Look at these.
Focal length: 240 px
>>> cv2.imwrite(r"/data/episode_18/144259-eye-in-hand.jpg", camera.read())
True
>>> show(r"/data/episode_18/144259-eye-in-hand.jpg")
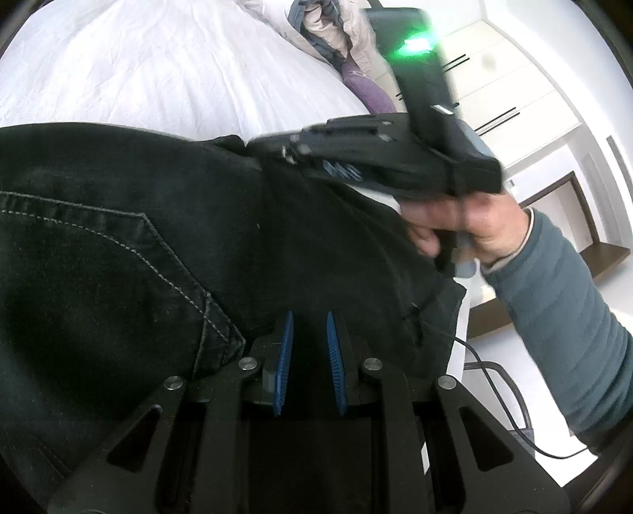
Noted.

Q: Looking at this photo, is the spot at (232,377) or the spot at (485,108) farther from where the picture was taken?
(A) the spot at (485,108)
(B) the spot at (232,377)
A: (A)
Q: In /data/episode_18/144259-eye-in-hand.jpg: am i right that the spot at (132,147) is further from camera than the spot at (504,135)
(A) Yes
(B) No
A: (B)
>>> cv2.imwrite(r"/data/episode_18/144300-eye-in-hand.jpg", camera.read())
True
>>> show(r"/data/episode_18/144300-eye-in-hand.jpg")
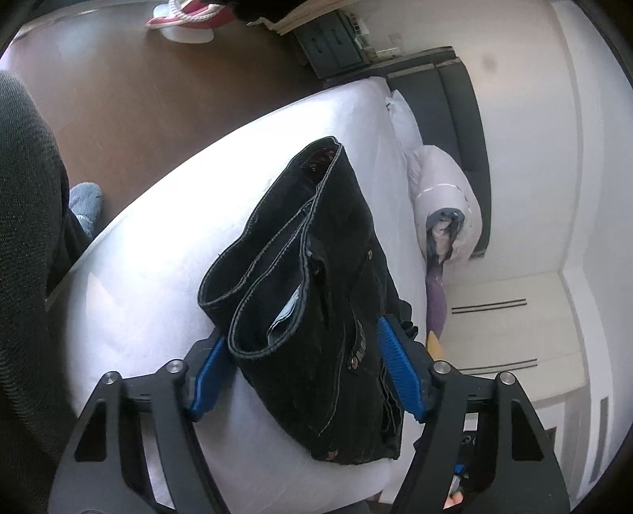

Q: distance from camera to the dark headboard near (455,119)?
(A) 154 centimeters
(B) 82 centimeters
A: (A)
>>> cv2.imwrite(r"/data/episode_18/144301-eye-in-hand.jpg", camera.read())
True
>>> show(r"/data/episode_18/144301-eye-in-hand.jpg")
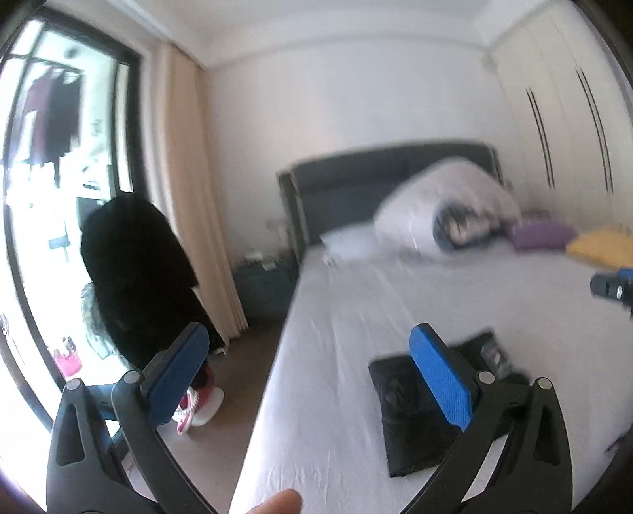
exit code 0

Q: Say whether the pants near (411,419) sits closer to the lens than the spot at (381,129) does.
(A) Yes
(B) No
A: (A)
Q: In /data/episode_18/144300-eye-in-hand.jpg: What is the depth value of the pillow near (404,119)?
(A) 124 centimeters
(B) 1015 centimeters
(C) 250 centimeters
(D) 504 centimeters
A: (A)
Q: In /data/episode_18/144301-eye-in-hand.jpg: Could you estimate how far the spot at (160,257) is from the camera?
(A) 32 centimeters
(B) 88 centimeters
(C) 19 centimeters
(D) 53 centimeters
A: (B)
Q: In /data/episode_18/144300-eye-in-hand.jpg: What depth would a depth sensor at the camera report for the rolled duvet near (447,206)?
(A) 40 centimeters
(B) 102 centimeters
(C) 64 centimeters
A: (B)
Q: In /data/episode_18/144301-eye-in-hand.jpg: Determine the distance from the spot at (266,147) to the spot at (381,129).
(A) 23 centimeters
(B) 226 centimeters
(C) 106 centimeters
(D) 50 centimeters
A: (C)
